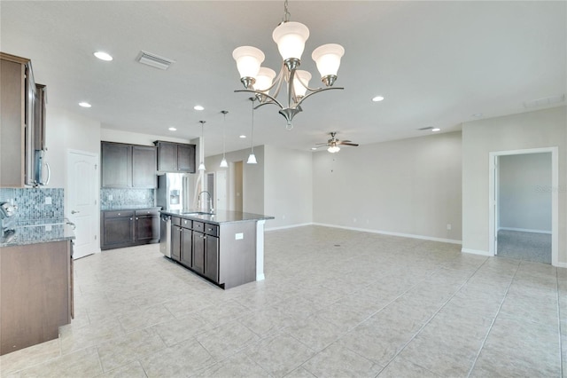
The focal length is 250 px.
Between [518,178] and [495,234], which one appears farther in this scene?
[518,178]

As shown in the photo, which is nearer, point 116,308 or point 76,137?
point 116,308

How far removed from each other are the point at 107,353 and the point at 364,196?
738 cm

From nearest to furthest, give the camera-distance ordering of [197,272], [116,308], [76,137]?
[116,308]
[197,272]
[76,137]

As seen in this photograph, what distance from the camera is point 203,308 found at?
292 cm

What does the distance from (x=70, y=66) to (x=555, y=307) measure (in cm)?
625

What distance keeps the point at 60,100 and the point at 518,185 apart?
1203 cm

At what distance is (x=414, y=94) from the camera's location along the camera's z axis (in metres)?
3.83

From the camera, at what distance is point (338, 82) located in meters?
3.41

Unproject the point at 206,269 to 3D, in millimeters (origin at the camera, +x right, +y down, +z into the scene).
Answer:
(-1108, 1159, 3686)

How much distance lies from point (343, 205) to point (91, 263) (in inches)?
272

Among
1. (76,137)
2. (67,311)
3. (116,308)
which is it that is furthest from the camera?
(76,137)

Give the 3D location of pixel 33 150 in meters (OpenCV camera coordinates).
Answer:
(-2.59, -0.40, 2.64)

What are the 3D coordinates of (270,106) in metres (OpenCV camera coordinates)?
(-0.22, -1.42, 4.38)

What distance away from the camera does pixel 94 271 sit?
13.6 ft

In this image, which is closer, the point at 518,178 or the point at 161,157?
the point at 161,157

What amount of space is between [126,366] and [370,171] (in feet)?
24.6

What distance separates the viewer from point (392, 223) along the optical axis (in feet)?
24.8

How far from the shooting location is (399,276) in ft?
13.1

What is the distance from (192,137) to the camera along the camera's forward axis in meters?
6.98

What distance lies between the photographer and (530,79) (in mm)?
3314

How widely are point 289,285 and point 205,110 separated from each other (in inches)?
129

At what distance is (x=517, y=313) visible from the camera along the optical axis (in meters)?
2.80
